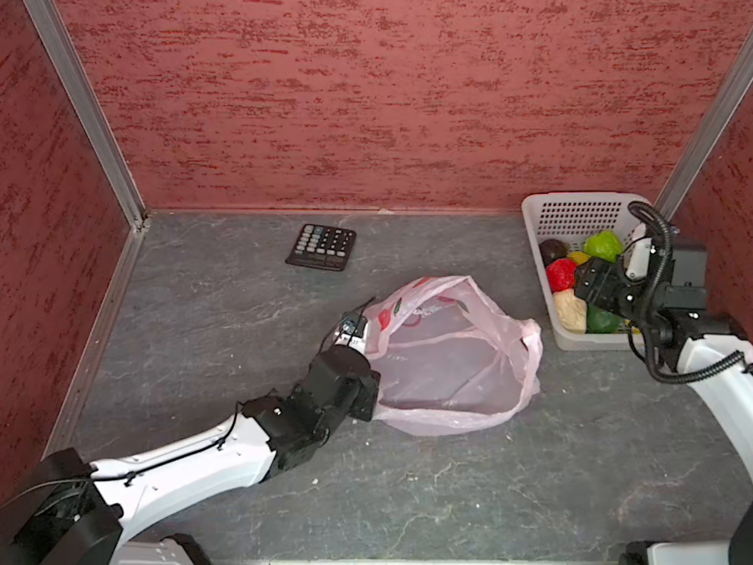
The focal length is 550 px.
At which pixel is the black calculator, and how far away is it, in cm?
(325, 246), 115.3 cm
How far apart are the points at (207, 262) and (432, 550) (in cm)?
70.3
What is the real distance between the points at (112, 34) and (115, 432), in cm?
68.0
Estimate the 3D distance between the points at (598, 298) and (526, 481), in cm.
31.7
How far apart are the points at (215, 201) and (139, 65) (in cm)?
34.7
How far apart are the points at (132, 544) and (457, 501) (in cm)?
47.7
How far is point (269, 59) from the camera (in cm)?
98.1
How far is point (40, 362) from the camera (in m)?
0.924
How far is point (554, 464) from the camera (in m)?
0.884
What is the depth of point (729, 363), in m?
0.517
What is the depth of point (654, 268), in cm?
68.0
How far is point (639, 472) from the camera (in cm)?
88.1
